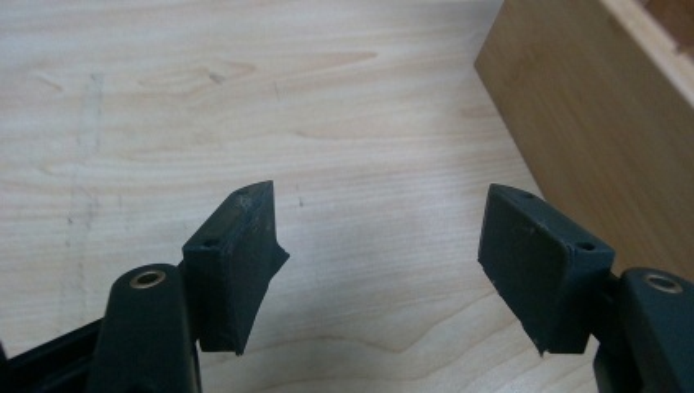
Is the counter at (203, 99) farther from the camera than the tea box wall at (580, 130), or is it the other way around?
The counter.

What's the 3D distance the tea box wall at (580, 130) to the surface at (563, 321)?
0.105 m.

Which sits further from the lens, the surface at (205, 321) or the surface at (275, 295)?
The surface at (275, 295).

How long would a straight line from the counter at (203, 99) to the surface at (275, 295) be?
0.112 m.

Camera distance of the surface at (220, 252)?
0.069 m.

